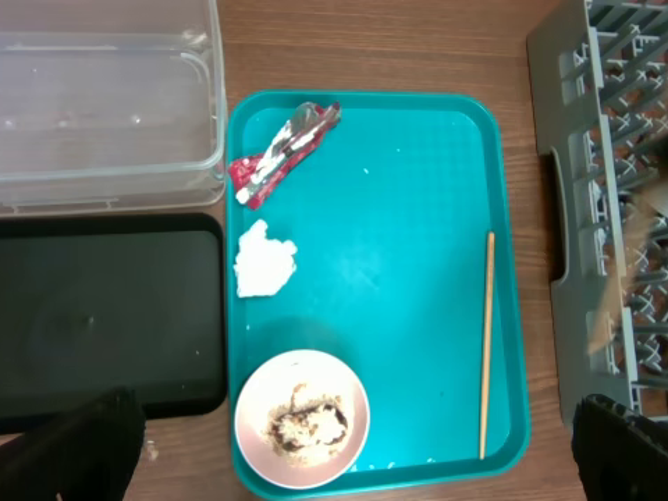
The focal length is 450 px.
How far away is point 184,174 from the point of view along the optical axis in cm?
38.9

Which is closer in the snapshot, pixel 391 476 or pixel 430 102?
pixel 391 476

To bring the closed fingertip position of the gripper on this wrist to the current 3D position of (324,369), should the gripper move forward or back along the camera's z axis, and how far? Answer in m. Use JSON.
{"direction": "forward", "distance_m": 0.337}

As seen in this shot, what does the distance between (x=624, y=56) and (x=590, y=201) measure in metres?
0.236

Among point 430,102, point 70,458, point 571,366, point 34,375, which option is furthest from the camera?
point 430,102

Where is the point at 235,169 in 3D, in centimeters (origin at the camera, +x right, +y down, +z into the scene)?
(-9.8, -8.2, 46.5)

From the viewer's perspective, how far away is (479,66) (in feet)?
1.770

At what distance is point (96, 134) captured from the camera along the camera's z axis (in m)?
0.474

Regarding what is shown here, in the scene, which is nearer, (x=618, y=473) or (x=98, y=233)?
(x=618, y=473)

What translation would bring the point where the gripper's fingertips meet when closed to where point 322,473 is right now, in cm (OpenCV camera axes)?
(-1.5, 16.8, 31.3)

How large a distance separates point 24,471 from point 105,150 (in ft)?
1.535

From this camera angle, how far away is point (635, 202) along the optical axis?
49.4cm

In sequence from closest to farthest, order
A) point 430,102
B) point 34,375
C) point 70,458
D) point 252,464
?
point 70,458 < point 252,464 < point 34,375 < point 430,102

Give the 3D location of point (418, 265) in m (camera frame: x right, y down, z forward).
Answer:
(0.092, 0.016, 0.488)

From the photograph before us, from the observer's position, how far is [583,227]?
45.3cm

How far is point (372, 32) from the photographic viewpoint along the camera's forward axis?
531mm

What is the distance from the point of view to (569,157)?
0.474 m

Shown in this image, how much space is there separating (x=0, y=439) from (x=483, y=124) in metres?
0.576

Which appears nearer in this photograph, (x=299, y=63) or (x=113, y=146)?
(x=113, y=146)

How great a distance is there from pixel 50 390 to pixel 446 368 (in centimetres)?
38.5

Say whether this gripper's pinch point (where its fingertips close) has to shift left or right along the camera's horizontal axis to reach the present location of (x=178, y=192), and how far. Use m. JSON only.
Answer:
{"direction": "left", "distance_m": 0.150}

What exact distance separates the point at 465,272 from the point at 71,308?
0.401 meters

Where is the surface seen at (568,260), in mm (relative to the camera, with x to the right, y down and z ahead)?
(253, 11, 472)

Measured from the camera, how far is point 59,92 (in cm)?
47.7

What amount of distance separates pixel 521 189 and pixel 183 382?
0.423 m

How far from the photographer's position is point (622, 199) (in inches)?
19.94

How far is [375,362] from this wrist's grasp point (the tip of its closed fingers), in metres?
0.383
